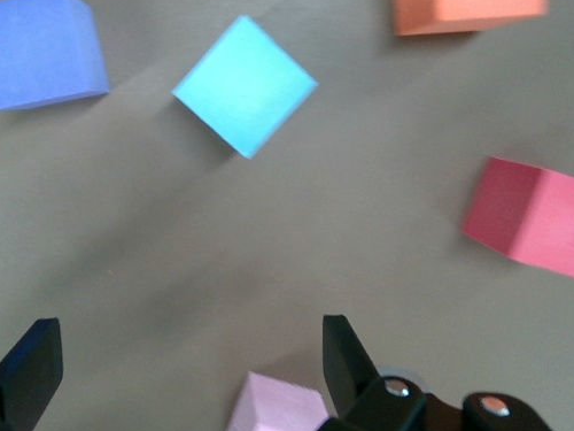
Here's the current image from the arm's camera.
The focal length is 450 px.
In a top-to-bottom list of what's in the photo, would the light blue block near [246, 85] be placed ahead of the pink cube near [526, 214]?
=> yes
From the camera's view, does the pink cube near [526, 214] add to the count of things on the gripper's left side?
=> no
If we keep only the pixel columns to the right of the pink cube near [526, 214]'s center, is the light blue block near [246, 85]'s center kept?
=> no
